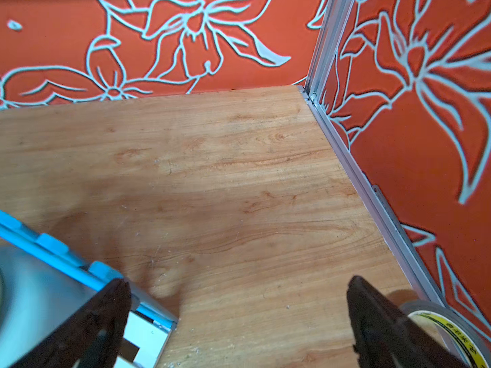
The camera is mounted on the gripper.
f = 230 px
Q1. fingertips to the tape roll under 54 centimeters? Yes or no?
A1. Yes

